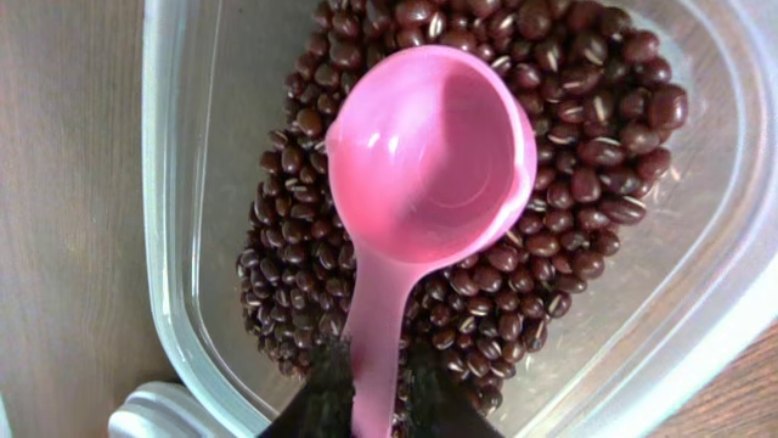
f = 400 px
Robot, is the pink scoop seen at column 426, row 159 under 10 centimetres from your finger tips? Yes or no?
Yes

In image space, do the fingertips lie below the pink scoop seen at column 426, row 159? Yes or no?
Yes

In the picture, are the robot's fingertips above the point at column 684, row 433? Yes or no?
Yes

